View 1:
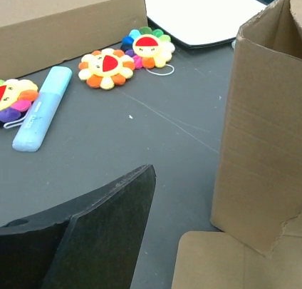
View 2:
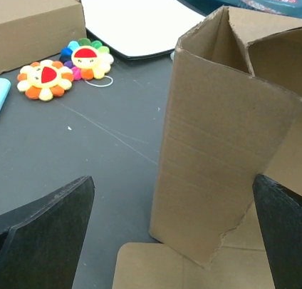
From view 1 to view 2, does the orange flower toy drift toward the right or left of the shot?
Left.
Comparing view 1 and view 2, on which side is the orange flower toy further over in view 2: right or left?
Left.
